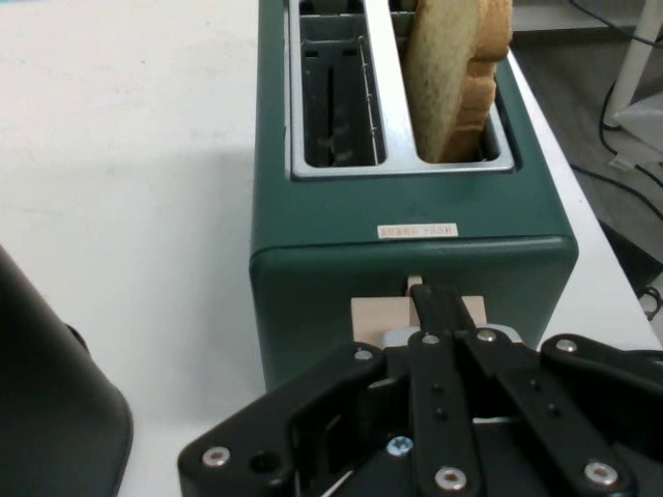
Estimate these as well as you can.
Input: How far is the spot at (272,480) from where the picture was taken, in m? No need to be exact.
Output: 0.10 m
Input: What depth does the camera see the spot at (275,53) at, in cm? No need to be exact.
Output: 32 cm
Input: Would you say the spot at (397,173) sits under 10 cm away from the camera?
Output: no
